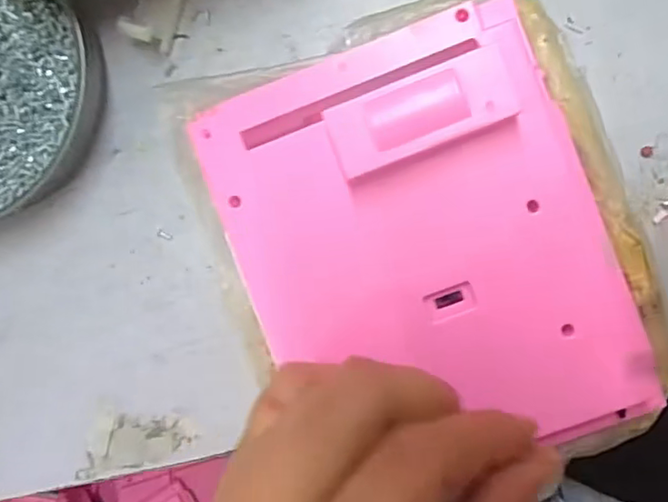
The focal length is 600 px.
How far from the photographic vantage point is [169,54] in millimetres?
271

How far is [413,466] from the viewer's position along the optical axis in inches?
5.78

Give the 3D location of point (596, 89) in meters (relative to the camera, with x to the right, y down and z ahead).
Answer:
(0.113, -0.069, 0.247)

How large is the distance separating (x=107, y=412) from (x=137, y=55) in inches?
6.49

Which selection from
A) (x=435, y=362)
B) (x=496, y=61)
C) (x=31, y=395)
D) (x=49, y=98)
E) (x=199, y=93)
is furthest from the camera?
(x=31, y=395)

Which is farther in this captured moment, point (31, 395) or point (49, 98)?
point (31, 395)

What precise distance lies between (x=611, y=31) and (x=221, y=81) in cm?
16.7

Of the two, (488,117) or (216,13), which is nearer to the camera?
(488,117)

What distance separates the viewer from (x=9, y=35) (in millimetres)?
265

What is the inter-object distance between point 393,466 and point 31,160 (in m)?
0.212

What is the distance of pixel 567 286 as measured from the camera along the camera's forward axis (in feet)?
0.658

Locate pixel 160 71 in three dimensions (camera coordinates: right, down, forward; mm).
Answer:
(-79, -82, 274)

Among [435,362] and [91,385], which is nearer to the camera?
[435,362]

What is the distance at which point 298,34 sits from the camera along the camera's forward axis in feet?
0.864

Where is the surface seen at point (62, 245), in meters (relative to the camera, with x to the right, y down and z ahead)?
(-0.123, -0.003, 0.280)

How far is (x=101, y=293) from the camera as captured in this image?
28.2cm

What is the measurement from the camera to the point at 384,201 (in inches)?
8.15

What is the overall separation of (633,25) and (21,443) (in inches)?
13.39

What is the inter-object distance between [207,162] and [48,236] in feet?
0.352

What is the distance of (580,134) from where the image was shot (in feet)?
0.692

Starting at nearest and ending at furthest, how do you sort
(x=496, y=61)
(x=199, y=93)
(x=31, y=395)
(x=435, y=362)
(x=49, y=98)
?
(x=496, y=61) < (x=435, y=362) < (x=199, y=93) < (x=49, y=98) < (x=31, y=395)

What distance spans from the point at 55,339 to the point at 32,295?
2.3 centimetres

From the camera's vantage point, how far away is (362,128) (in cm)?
19.4
